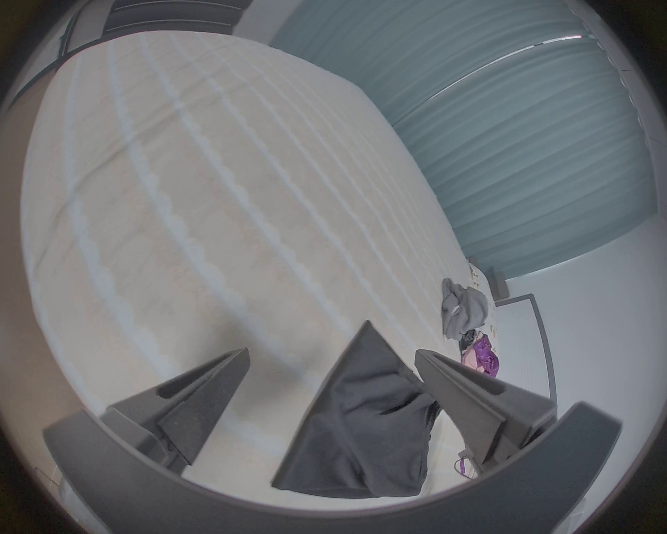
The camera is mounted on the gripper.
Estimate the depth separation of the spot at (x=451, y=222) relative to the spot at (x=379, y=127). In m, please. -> approximately 0.664m
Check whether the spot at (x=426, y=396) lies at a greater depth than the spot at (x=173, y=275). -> yes
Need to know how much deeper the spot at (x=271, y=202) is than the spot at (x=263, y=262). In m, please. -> approximately 0.027m
